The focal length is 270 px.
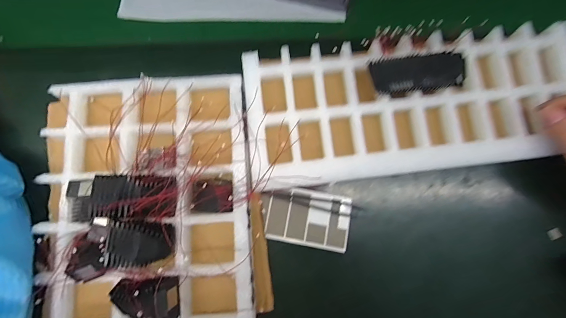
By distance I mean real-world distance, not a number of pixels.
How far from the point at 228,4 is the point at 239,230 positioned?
0.934 feet

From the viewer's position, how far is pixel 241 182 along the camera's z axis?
273 mm

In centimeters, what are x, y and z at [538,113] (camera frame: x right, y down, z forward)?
(27.2, -4.9, 28.3)

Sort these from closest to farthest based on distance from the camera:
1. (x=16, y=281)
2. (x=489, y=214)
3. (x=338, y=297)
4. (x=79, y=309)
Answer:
(x=16, y=281), (x=79, y=309), (x=489, y=214), (x=338, y=297)

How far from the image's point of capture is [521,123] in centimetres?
29.0

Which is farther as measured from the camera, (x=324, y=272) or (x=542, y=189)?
(x=324, y=272)

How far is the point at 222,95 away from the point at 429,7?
1262 millimetres

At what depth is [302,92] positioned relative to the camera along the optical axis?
0.311 m

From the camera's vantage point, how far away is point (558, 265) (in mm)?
281

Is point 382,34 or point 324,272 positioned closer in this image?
point 382,34

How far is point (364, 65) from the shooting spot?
28.9 cm

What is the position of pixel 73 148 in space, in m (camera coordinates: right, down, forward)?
(-0.216, -0.011, 0.284)

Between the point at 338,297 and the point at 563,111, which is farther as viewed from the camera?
the point at 338,297

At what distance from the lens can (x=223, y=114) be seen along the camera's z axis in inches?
11.67

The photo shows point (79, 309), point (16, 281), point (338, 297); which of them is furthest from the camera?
point (338, 297)

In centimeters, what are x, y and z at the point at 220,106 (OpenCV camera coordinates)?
(-6.9, -5.8, 30.0)

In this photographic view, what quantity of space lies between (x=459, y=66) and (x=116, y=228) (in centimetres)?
37.1

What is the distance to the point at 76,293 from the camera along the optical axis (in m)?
0.280

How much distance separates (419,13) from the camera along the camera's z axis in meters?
1.232

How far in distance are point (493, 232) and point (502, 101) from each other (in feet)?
0.492

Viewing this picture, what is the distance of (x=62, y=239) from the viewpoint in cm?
27.2

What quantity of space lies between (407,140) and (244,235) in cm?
21.3

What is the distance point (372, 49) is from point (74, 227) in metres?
0.365
